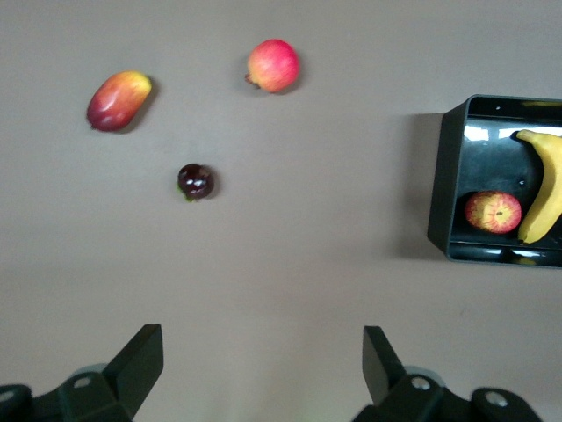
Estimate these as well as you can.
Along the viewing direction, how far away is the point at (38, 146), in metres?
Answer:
Its depth is about 0.604 m.
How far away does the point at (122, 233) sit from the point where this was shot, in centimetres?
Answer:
It's about 62.3 cm away.
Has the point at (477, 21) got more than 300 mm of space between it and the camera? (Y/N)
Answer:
Y.
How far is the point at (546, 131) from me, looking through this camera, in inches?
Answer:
Close to 22.5 in.
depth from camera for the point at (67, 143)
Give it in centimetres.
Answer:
60.2 cm.
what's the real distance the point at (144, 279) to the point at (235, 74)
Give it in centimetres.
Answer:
Around 40.5 cm.
